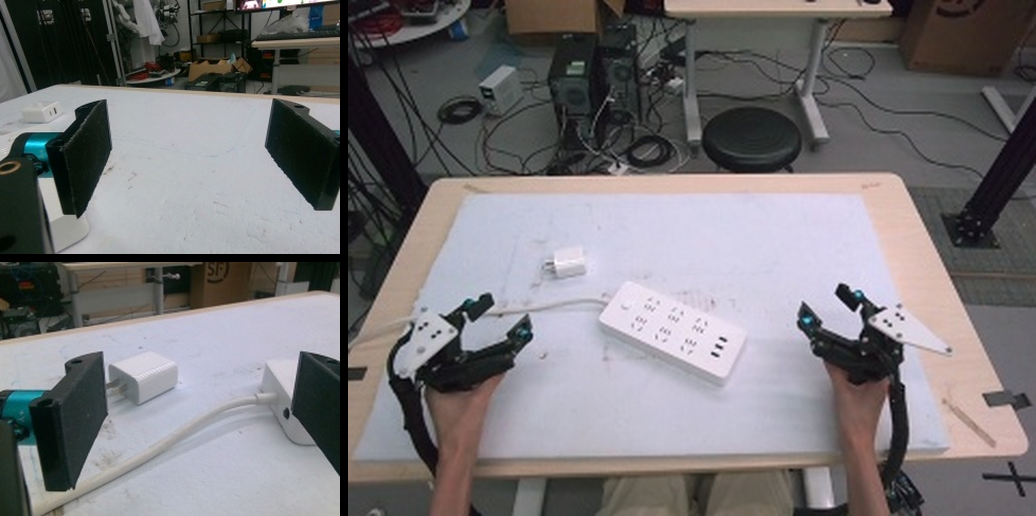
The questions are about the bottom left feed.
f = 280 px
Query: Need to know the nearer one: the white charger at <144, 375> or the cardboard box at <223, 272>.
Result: the white charger
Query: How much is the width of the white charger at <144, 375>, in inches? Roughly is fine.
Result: approximately 2 inches
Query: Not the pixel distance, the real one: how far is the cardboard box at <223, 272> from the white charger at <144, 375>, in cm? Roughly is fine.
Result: approximately 260 centimetres
